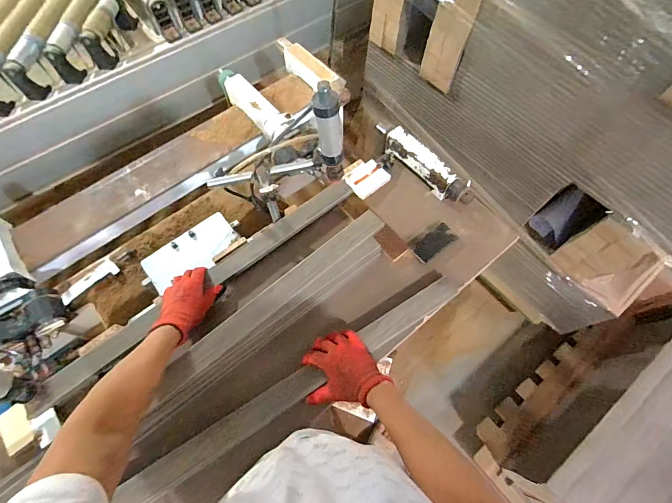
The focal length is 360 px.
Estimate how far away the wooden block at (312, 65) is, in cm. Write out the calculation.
Opposite edges: (276, 43), (341, 92)
True span ≈ 24.6 cm
Span in pixels = √((341 - 276)² + (92 - 43)²) = 81 px
Depth = focal length × true span / span in pixels = 360 × 24.6 / 81 = 109.3 cm
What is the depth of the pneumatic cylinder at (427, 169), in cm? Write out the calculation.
Opposite edges: (384, 134), (469, 201)
True span ≈ 26.6 cm
Span in pixels = √((469 - 384)² + (201 - 134)²) = 108 px
Depth = focal length × true span / span in pixels = 360 × 26.6 / 108 = 88.7 cm
